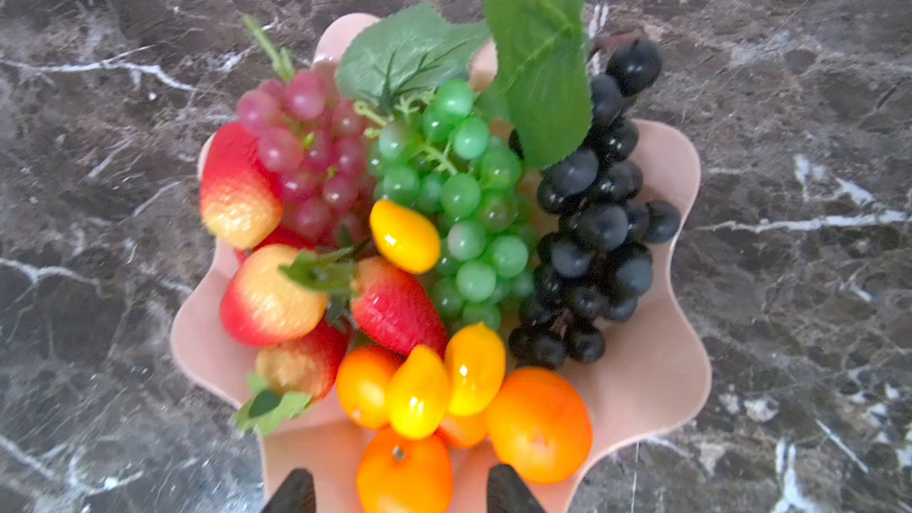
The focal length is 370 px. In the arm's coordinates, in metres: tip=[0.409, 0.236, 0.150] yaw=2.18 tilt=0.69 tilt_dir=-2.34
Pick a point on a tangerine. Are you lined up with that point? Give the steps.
Tangerine: at (403, 488)
Where the gripper would land, going straight down: (422, 433)
Gap right in the image ≈ -0.008 m
Gap up in the image ≈ -0.020 m
Image right, in the arm's axes = (cos(yaw), sin(yaw)) = (cos(2.18), sin(2.18)) = (-0.572, 0.820)
Image up, in the arm's axes = (-sin(yaw), cos(yaw)) = (-0.820, -0.572)
Move = gap right · image right + gap up · image up = -0.008 · (-0.572, 0.820) + (-0.020) · (-0.820, -0.572) = (0.021, 0.005) m
Goal = tip + move = (0.409, 0.236) + (0.021, 0.005) = (0.430, 0.241) m
Length of the move = √(0.021² + 0.005²) = 0.022 m
Lined up (within 0.02 m)? 0.022 ≥ 0.02, so no
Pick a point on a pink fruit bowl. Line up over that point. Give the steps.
Pink fruit bowl: at (647, 383)
Where the gripper would land, going straight down: (422, 433)
Gap right in the image ≈ 0.097 m
Gap up in the image ≈ 0.019 m
Image right, in the arm's axes = (cos(yaw), sin(yaw)) = (cos(2.18), sin(2.18)) = (-0.572, 0.820)
Image up, in the arm's axes = (-sin(yaw), cos(yaw)) = (-0.820, -0.572)
Move = gap right · image right + gap up · image up = 0.097 · (-0.572, 0.820) + 0.019 · (-0.820, -0.572) = (-0.071, 0.069) m
Goal = tip + move = (0.409, 0.236) + (-0.071, 0.069) = (0.338, 0.305) m
Length of the move = √((-0.071)² + 0.069²) = 0.099 m
Lined up before the move (within 0.02 m)? 0.099 ≥ 0.02, so no
